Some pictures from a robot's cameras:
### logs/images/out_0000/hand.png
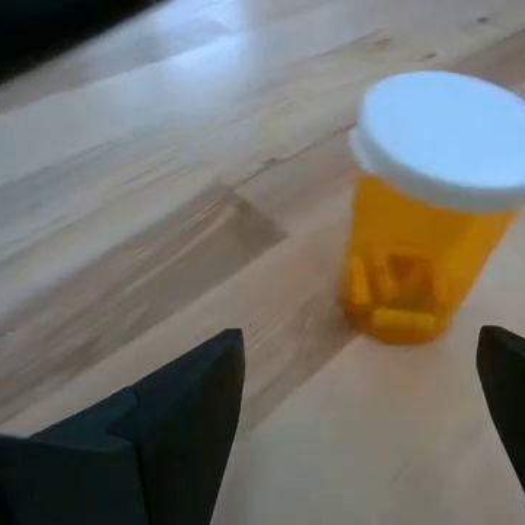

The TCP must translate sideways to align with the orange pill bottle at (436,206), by 1.3 centimeters right.
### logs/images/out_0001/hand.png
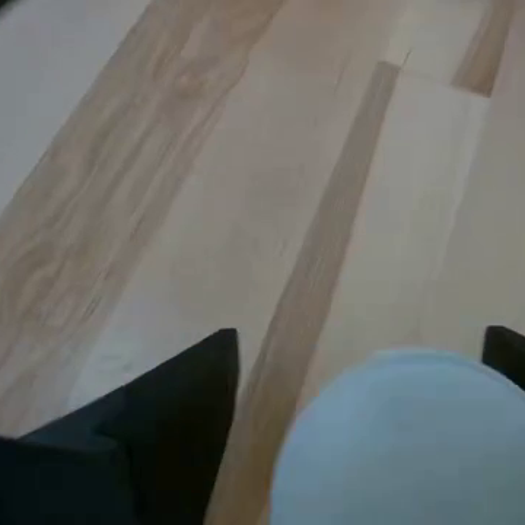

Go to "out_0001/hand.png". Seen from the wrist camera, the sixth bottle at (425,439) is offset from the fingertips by 0.5 centimeters right.
